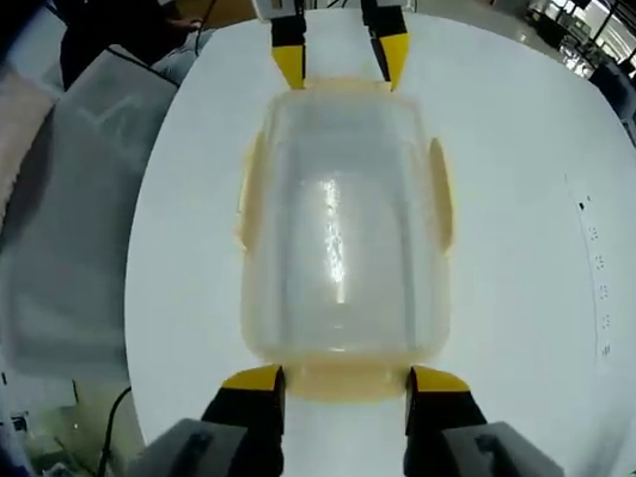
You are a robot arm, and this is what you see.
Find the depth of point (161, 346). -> approx. 197 millimetres
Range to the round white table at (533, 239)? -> approx. 198 millimetres
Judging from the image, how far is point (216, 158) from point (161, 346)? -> approx. 205 millimetres
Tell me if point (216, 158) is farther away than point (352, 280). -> yep
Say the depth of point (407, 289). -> approx. 169 millimetres
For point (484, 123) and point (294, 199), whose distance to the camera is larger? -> point (484, 123)
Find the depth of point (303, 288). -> approx. 176 millimetres
